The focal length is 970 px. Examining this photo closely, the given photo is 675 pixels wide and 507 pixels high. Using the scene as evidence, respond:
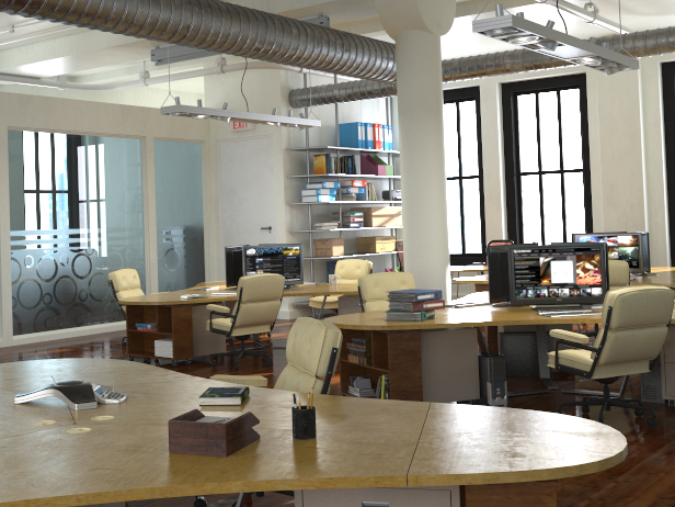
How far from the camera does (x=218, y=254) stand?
16.6m

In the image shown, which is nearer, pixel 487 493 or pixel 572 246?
pixel 487 493

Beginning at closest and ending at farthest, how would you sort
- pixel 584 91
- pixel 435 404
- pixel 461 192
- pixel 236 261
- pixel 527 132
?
1. pixel 435 404
2. pixel 236 261
3. pixel 584 91
4. pixel 461 192
5. pixel 527 132

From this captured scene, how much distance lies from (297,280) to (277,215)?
12.7ft

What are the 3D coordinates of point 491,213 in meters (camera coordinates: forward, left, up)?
(17.90, -2.73, 0.73)

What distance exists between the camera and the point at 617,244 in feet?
41.8

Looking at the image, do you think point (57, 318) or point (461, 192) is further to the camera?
point (461, 192)

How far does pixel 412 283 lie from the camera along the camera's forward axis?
10.1m

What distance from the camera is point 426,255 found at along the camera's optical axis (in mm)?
11199

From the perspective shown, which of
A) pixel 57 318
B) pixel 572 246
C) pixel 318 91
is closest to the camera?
pixel 572 246

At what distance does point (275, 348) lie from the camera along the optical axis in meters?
12.2

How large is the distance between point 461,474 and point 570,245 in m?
5.64

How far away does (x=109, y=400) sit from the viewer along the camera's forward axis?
445 centimetres

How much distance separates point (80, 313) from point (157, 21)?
6637 millimetres

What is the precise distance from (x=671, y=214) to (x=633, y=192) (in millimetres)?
717

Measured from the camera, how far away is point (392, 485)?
3.15m

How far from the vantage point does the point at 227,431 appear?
3410mm

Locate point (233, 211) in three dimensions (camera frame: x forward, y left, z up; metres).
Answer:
(16.44, 1.77, 0.72)

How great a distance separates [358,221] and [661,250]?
191 inches

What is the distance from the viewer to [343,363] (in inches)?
332

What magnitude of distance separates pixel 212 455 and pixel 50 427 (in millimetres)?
898

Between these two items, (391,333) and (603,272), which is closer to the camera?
(391,333)

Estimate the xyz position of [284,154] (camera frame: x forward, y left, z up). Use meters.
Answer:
(15.83, 0.88, 1.62)
